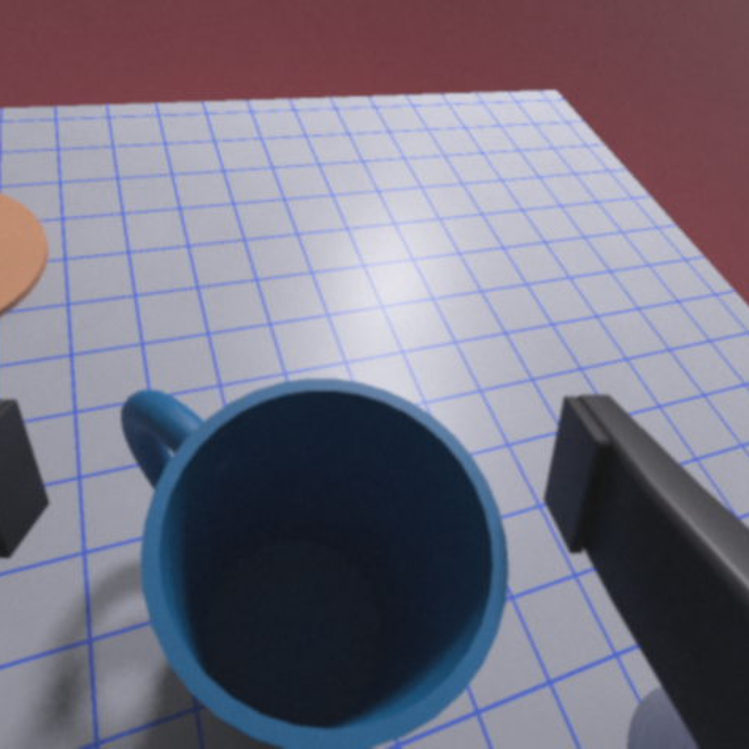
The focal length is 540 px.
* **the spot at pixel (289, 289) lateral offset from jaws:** 1.9cm left
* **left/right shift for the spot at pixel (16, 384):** 12.8cm left
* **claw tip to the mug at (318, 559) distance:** 11.4cm
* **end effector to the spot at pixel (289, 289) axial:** 18.4cm
